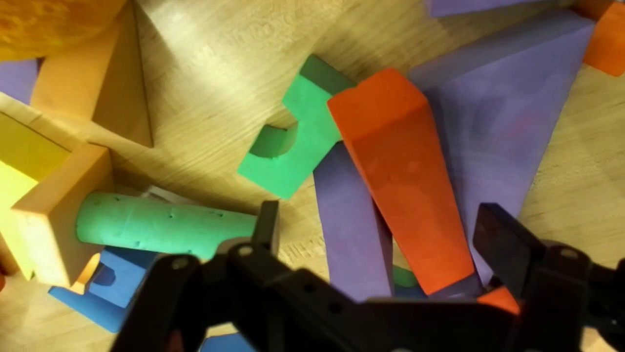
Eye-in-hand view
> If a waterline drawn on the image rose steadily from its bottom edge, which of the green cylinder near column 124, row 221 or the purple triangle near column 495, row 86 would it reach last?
The purple triangle.
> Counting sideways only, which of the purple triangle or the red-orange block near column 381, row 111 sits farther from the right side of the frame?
The red-orange block.
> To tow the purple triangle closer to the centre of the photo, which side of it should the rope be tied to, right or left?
Left.
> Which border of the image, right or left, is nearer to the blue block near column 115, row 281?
Left.
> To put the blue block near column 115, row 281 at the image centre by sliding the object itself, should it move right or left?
Right.
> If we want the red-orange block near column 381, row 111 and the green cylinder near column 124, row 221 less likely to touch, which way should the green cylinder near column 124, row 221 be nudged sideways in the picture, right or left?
Left.
